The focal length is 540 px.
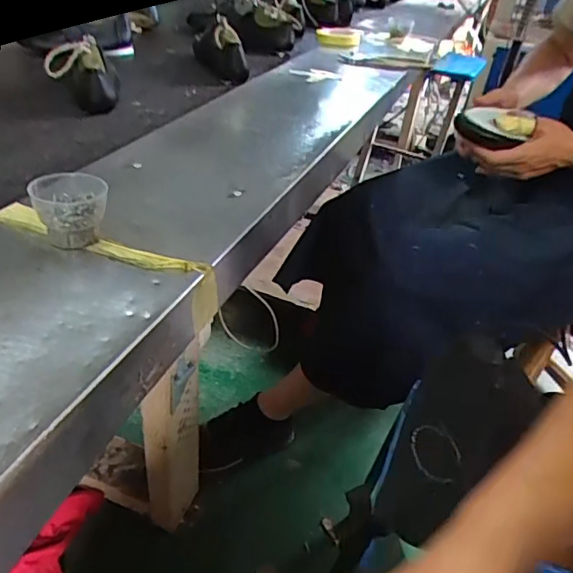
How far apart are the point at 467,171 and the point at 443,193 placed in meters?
0.054

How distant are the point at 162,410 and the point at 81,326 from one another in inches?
16.38

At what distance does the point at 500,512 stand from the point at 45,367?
29.9 cm

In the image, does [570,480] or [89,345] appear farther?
[89,345]

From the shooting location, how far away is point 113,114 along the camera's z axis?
0.860m

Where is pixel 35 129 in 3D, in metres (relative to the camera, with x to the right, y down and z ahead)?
(-0.365, -0.229, 0.789)

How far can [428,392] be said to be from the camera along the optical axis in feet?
2.182

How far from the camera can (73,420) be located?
33.6 cm

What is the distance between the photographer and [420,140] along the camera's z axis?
2.570m

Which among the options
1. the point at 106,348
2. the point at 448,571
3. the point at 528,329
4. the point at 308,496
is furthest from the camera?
the point at 308,496

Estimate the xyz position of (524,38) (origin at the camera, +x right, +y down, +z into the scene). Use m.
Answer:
(0.971, -1.011, 2.203)

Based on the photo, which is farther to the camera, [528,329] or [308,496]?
[308,496]

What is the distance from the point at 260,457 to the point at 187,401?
0.346 m

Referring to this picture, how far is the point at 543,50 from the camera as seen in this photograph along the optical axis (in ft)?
3.682

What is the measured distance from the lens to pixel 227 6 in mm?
1426

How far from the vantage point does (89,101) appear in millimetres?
873

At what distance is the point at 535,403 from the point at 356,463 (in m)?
0.553

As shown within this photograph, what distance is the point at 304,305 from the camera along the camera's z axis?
141.7 cm

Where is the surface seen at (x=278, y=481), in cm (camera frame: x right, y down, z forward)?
(-1.6, 39.5, 109.5)

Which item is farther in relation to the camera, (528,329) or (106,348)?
(528,329)

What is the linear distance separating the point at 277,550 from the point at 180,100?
0.822 meters

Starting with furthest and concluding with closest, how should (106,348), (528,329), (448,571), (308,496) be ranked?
(308,496) → (528,329) → (106,348) → (448,571)

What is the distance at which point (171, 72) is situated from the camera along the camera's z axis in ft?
3.962
